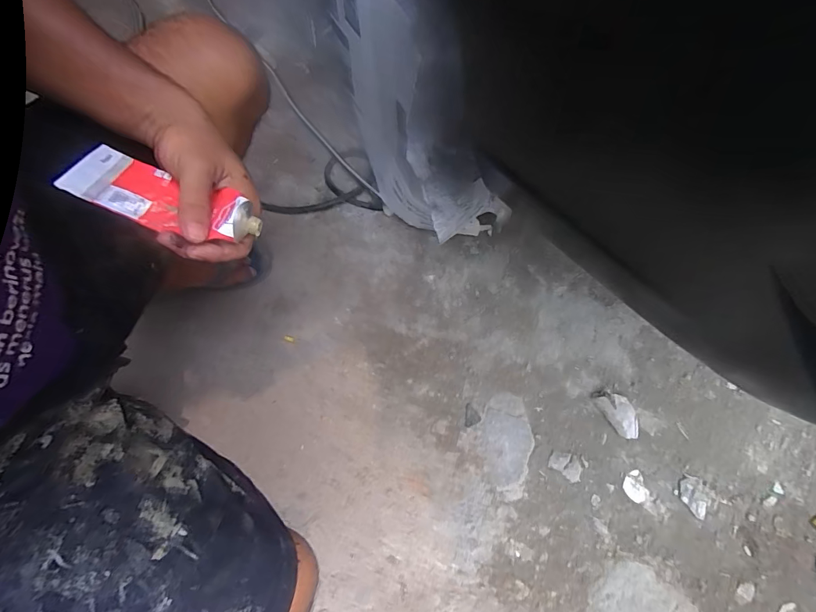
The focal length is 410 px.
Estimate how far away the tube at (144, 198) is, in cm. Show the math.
Edge pixels: (67, 169), (260, 235)
Actual size ≈ 17.1 cm
Size in pixels = √((260 − 67)² + (235 − 169)²) = 204 px
Depth = focal length × actual size / size in pixels = 410 × 17.1 / 204 = 34.4 cm
